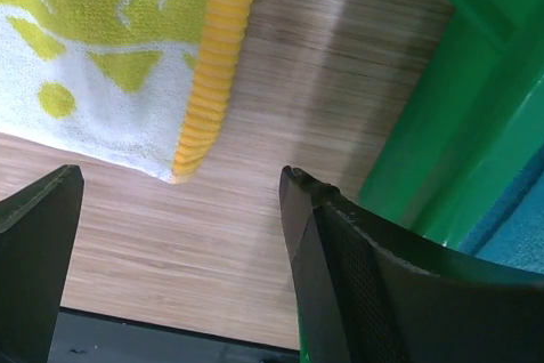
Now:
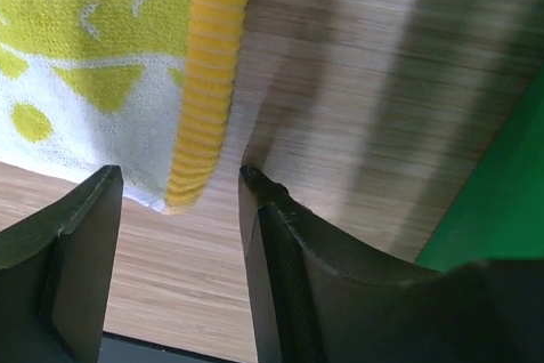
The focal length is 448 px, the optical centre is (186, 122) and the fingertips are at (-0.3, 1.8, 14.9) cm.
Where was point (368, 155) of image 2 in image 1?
[306, 133]
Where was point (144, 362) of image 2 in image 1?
[105, 337]
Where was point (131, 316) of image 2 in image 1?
[97, 290]
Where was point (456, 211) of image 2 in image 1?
[373, 180]
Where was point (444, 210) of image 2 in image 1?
[364, 179]
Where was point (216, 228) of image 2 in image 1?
[181, 200]
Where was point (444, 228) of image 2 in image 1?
[364, 193]
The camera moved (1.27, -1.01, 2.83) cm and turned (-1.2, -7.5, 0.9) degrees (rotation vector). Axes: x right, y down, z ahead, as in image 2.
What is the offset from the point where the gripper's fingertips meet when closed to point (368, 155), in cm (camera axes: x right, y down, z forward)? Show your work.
Match in image 1: (306, 133)
Lens distortion: small
Corrected for the turn = (306, 133) rotated by (1.2, 7.5, -0.9) degrees = (372, 121)
Parallax in y = 121 - 155 = -34 px
Pixels from centre = 121 - 122 = -1 px
Depth = (focal length · move down - pixels from centre · move ahead) / parallax = (448 · (-1.01) - (-1) · 2.83) / (-34) = (-452.48 - (-2.83)) / (-34) = -449.65 / (-34) = 13.2 cm
Right of the camera = (x - centre x) · depth / focal length = (368 - 186) · 13.2 / 448 = 5.4 cm
Down from the camera = (y - centre y) · depth / focal length = (155 - 122) · 13.2 / 448 = 1.0 cm
From the fingertips = (right, down, depth) - fingertips = (5.4, 1.0, 13.2) - (-0.3, 1.8, 14.9) = (5.7, -0.8, -1.7) cm
Between the fingers? no
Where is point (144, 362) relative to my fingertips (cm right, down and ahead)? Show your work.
Match in image 1: (105, 337)
Lens distortion: small
Corrected for the turn = (105, 337) rotated by (1.2, 7.5, -0.9) degrees = (168, 323)
Parallax in y = 323 - 362 = -39 px
Pixels from centre = 323 - 122 = 201 px
Depth = (focal length · move down - pixels from centre · move ahead) / parallax = (448 · (-1.01) - 201 · 2.83) / (-39) = (-452.48 - 568.83) / (-39) = -1021.31 / (-39) = 26.2 cm
Right of the camera = (x - centre x) · depth / focal length = (144 - 186) · 26.2 / 448 = -2.5 cm
Down from the camera = (y - centre y) · depth / focal length = (362 - 122) · 26.2 / 448 = 14.0 cm
From the fingertips = (right, down, depth) - fingertips = (-2.5, 14.0, 26.2) - (-0.3, 1.8, 14.9) = (-2.2, 12.2, 11.3) cm
Between the fingers? no
